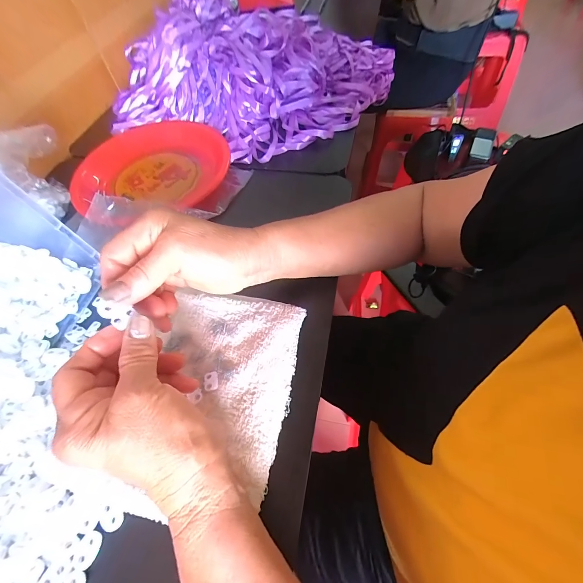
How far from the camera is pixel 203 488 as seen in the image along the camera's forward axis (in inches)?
6.74

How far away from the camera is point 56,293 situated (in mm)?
333

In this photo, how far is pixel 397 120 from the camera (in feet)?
3.57

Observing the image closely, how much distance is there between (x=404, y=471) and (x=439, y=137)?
2.911 ft

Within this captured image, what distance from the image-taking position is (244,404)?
0.843 ft

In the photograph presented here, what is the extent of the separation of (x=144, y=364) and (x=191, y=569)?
0.382ft

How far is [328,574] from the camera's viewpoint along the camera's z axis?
0.35m

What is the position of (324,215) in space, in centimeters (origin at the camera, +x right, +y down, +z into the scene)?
(3.3, -7.6, 29.8)

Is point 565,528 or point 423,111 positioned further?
point 423,111

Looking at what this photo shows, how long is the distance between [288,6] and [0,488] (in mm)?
1122

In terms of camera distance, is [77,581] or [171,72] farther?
[171,72]

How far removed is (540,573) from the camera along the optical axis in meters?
0.14

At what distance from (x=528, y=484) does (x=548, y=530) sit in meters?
0.02

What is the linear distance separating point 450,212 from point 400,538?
0.992 feet

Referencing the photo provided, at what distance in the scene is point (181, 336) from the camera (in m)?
0.30

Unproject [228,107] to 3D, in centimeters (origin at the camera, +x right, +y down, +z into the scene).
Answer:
(-10.3, -29.7, 48.0)

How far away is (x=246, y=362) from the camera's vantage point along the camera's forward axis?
10.79 inches

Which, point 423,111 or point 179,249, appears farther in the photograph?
point 423,111

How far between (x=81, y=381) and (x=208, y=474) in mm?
100

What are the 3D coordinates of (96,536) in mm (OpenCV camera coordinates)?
(-150, 188, 228)

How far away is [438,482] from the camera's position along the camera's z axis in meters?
0.21

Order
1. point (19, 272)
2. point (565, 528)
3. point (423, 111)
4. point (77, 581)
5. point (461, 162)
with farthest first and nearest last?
point (423, 111), point (461, 162), point (19, 272), point (77, 581), point (565, 528)

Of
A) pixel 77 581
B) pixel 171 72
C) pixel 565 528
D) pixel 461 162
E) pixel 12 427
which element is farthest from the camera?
pixel 461 162
